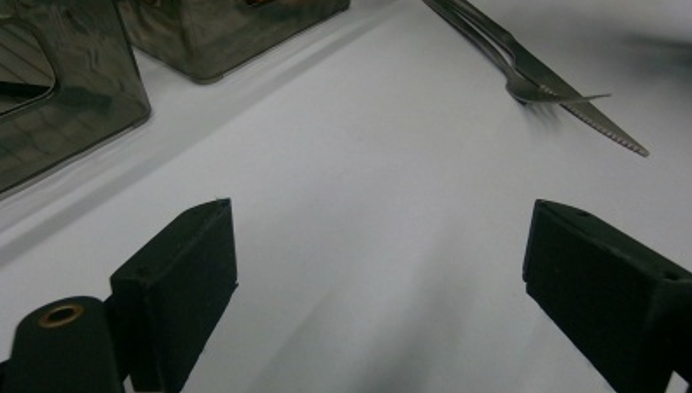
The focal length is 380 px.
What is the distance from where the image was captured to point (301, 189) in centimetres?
17.3

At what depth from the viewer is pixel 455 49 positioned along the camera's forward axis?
0.27m

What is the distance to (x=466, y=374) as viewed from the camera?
0.13 m

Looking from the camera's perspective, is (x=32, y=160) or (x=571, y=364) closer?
(x=571, y=364)

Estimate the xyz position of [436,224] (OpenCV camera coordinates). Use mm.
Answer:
(40, 12, 166)

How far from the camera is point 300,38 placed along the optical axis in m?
0.26

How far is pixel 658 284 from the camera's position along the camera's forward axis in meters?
0.06

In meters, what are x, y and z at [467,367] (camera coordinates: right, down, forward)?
(0.042, 0.059, 0.128)

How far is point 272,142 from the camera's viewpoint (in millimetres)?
191

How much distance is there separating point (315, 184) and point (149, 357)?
0.12 metres

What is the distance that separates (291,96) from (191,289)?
0.532 ft

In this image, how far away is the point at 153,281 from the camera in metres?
0.06

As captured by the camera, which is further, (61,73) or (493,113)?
(493,113)

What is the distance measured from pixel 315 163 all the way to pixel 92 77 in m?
0.10

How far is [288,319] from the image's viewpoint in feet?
0.44

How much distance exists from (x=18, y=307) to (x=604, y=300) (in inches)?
6.82

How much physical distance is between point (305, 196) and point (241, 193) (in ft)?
0.09

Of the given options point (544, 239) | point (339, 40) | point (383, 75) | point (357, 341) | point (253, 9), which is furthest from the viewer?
point (339, 40)

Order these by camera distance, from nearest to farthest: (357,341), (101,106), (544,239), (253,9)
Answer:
1. (544,239)
2. (357,341)
3. (101,106)
4. (253,9)

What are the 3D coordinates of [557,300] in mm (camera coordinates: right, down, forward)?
(47, 23, 83)

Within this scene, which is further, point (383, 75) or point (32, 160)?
point (383, 75)

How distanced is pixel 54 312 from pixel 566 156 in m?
0.22

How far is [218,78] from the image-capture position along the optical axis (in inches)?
8.65
